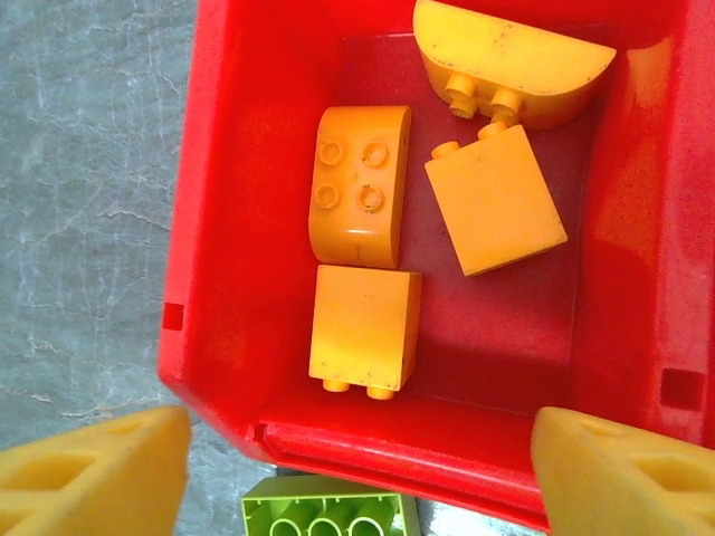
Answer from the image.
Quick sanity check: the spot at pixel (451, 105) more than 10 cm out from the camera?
yes
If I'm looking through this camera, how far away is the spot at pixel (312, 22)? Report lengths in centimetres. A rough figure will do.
It's about 16 cm away.
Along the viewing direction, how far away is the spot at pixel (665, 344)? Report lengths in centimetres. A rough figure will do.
Close to 8 cm.
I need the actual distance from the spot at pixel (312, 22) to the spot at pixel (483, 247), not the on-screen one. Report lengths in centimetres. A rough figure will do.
The distance is about 10 cm.
